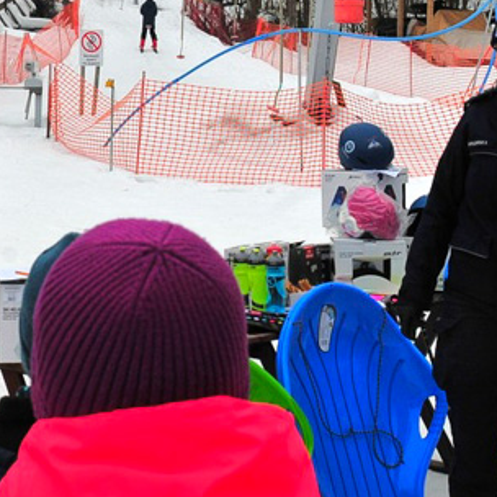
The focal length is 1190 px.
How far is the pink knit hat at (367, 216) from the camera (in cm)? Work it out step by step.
Edges: (340, 218), (401, 218)
Physical size ≈ 24.7 cm
Apparent size = 401 - 340 = 61 px
Distance from the camera = focal length × physical size / apparent size = 1190 × 24.7 / 61 = 481.9 cm
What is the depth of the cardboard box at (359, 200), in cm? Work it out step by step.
Edges: (321, 207), (404, 207)
Physical size ≈ 35.0 cm
Apparent size = 404 - 321 = 83 px
Distance from the camera = focal length × physical size / apparent size = 1190 × 35.0 / 83 = 501.8 cm
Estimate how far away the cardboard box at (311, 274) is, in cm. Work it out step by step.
Edges: (293, 242), (293, 303)
Physical size ≈ 25.4 cm
Apparent size = 303 - 242 = 61 px
Distance from the camera = focal length × physical size / apparent size = 1190 × 25.4 / 61 = 495.5 cm
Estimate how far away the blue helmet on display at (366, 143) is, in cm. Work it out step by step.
Edges: (337, 146), (394, 146)
Physical size ≈ 24.3 cm
Apparent size = 394 - 337 = 57 px
Distance from the camera = focal length × physical size / apparent size = 1190 × 24.3 / 57 = 507.3 cm
